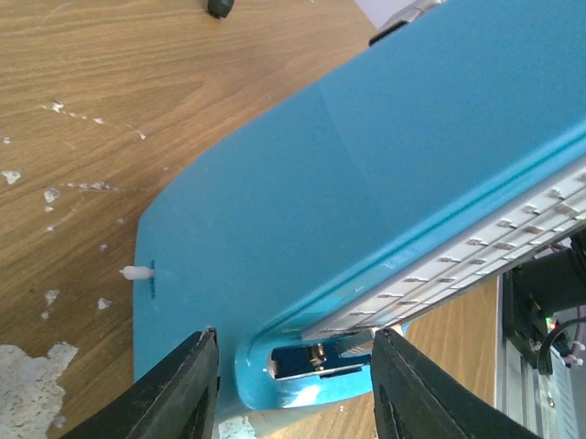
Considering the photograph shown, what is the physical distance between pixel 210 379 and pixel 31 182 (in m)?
0.12

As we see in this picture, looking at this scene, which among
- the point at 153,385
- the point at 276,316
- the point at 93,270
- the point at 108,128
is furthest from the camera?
the point at 108,128

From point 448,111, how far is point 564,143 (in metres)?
0.02

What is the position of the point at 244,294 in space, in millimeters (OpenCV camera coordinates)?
(-13, 20, 98)

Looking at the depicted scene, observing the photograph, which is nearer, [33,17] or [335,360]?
[335,360]

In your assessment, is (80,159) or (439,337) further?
(439,337)

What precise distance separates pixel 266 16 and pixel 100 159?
0.26m

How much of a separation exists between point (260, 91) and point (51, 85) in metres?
0.15

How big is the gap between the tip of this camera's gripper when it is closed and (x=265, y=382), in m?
0.01

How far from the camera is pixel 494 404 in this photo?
285 mm

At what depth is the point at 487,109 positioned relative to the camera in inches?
2.79

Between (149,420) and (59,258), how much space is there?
11.0cm

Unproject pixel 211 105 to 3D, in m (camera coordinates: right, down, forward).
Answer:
(-0.053, -0.078, 0.238)

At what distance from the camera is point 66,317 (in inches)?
5.20

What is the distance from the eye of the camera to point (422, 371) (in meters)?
0.07

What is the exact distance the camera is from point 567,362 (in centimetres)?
41.9

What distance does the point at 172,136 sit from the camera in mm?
204

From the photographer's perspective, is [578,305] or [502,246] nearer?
[502,246]

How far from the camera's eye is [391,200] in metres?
0.08

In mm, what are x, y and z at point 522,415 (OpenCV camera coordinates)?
(198, 165, 304)

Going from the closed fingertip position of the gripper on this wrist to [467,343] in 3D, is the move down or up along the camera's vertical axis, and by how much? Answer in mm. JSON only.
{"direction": "down", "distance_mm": 68}

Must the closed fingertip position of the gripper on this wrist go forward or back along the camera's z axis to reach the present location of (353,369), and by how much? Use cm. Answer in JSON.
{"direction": "forward", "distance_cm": 2.2}

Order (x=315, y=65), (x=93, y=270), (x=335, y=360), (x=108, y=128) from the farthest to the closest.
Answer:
(x=315, y=65)
(x=108, y=128)
(x=93, y=270)
(x=335, y=360)

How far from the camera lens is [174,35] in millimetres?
247

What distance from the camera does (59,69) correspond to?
17.8cm

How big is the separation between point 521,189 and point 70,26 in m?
0.23

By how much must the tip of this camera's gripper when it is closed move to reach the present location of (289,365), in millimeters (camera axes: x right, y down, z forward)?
(-1, 8, 10)
